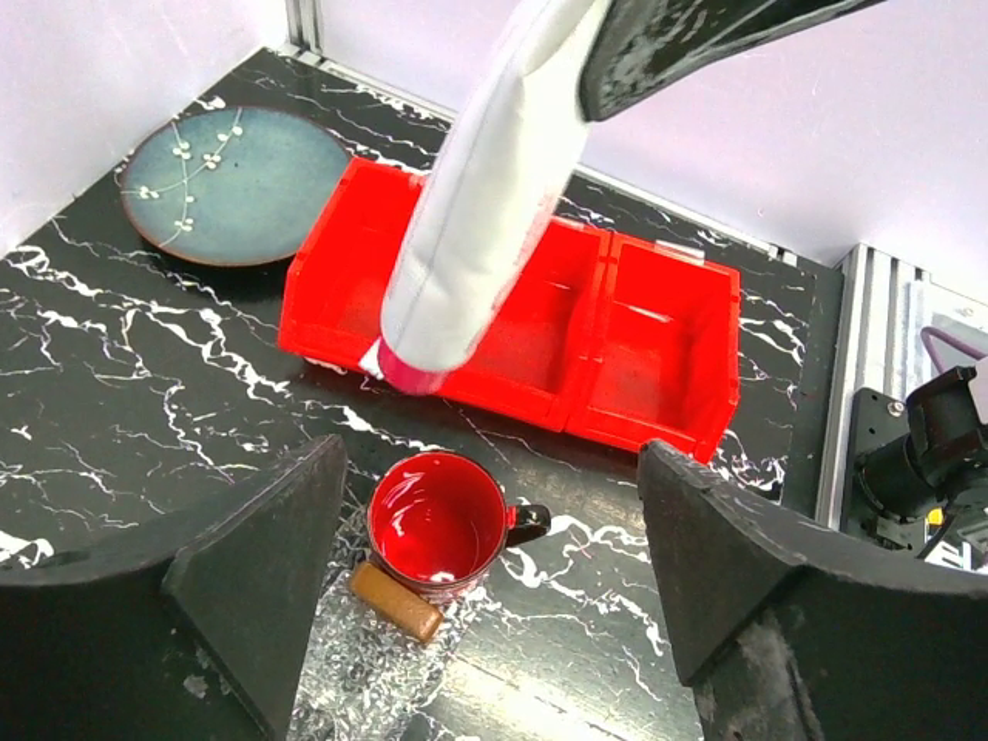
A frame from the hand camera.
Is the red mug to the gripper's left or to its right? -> left
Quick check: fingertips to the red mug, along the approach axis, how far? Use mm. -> 130
